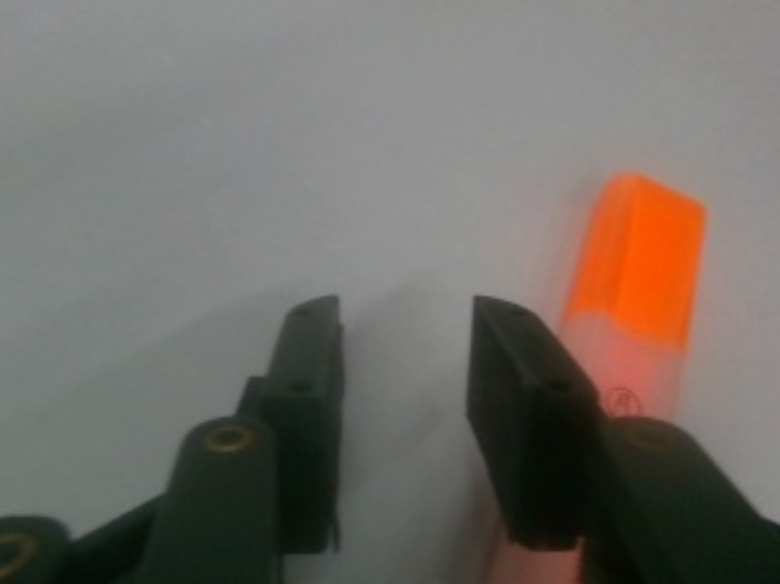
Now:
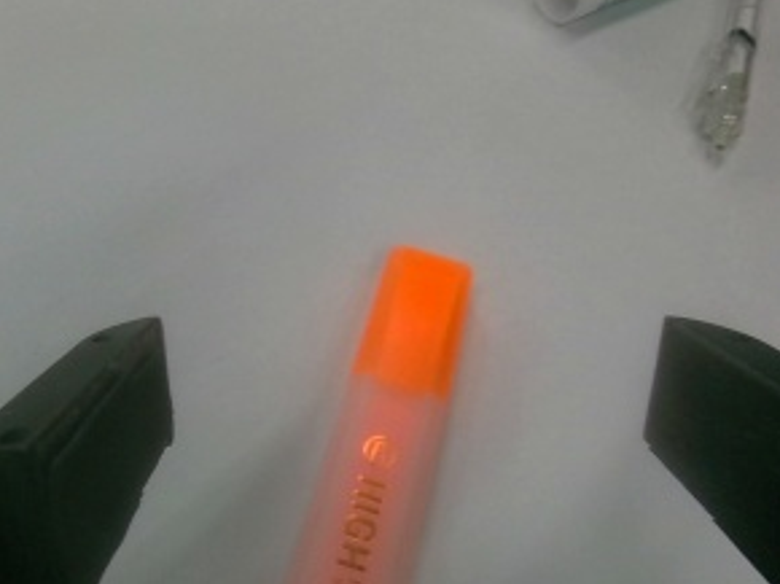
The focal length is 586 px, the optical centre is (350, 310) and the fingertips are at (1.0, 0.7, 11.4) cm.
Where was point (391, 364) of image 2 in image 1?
[629, 309]
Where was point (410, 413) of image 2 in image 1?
[651, 365]
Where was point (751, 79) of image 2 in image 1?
out of view
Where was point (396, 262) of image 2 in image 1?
[627, 193]
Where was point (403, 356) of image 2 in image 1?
[642, 301]
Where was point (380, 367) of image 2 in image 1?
[617, 310]
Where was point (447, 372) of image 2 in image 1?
[686, 325]
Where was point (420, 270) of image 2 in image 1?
[656, 206]
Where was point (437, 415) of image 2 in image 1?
[677, 373]
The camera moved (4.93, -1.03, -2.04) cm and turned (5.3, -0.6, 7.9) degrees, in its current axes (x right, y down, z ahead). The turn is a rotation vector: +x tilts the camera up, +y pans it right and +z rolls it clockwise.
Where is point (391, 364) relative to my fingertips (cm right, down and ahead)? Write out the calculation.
In image 1: (629, 309)
Lens distortion: small
Corrected for the turn = (629, 309) rotated by (-5.3, 0.6, -7.9) degrees = (638, 324)
Shift in x = 638 - 391 = 247 px
Pixels from centre = 638 - 350 = 288 px
Depth = (focal length * move right - pixels from centre * move ahead) / shift = (586 * 4.93 - 288 * (-2.04)) / 247 = (2888.98 - (-587.52)) / 247 = 3476.5 / 247 = 14.1 cm
Right of the camera = (x - centre x) * depth / focal length = (391 - 350) * 14.1 / 586 = 1.0 cm
Down from the camera = (y - centre y) * depth / focal length = (364 - 310) * 14.1 / 586 = 1.3 cm
From the fingertips = (right, down, depth) - fingertips = (1.0, 1.3, 14.1) - (1.0, 0.7, 11.4) = (0.0, 0.6, 2.7) cm
Between the fingers? no
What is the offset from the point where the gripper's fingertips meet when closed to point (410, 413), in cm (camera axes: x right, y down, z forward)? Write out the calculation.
In image 1: (651, 365)
Lens distortion: small
Corrected for the turn = (651, 365) rotated by (-5.3, 0.6, -7.9) degrees = (670, 377)
Shift in x = 670 - 410 = 260 px
Pixels from centre = 670 - 350 = 320 px
Depth = (focal length * move right - pixels from centre * move ahead) / shift = (586 * 4.93 - 320 * (-2.04)) / 260 = (2888.98 - (-652.8)) / 260 = 3541.78 / 260 = 13.6 cm
Right of the camera = (x - centre x) * depth / focal length = (410 - 350) * 13.6 / 586 = 1.4 cm
Down from the camera = (y - centre y) * depth / focal length = (413 - 310) * 13.6 / 586 = 2.4 cm
From the fingertips = (right, down, depth) - fingertips = (1.4, 2.4, 13.6) - (1.0, 0.7, 11.4) = (0.4, 1.7, 2.2) cm
Between the fingers? no
